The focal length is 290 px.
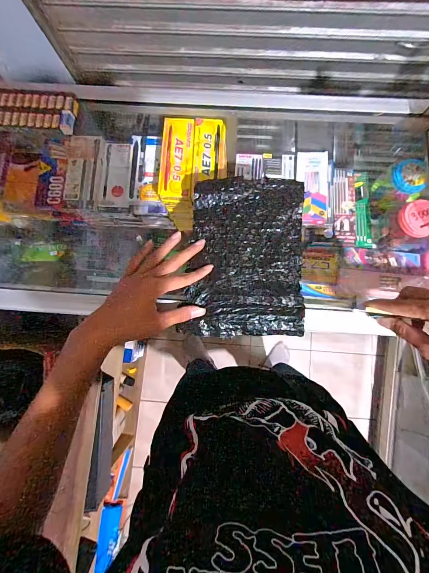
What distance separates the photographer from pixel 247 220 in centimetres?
42.0

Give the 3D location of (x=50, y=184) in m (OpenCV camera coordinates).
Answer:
(-0.348, -0.219, 0.606)

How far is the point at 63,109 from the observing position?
1.453ft

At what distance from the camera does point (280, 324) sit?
40.3cm

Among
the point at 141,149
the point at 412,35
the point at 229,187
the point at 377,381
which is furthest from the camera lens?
the point at 377,381

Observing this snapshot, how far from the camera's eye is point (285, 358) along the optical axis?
4.562 ft

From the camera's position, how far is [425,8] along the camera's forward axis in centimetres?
57.6

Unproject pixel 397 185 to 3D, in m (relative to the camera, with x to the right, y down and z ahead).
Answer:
(0.374, -0.207, 0.560)

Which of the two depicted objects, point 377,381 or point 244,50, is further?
point 377,381

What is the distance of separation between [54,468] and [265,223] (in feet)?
1.322

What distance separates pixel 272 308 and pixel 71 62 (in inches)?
35.97

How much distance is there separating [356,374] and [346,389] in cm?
8.5

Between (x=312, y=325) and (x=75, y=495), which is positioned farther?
(x=312, y=325)

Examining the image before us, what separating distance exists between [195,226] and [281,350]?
1.101 meters

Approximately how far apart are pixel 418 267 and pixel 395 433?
0.945 metres

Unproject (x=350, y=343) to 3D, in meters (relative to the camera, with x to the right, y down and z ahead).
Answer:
(0.663, 0.271, 1.382)

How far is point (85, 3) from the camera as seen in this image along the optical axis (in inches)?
24.56

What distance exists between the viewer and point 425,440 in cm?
112.0

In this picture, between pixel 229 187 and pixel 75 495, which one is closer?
pixel 229 187

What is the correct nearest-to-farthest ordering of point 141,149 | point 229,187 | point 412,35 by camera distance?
point 229,187
point 141,149
point 412,35

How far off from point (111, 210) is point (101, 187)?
49 millimetres

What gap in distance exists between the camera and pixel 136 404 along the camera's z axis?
1.312m

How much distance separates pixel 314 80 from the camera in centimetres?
79.4
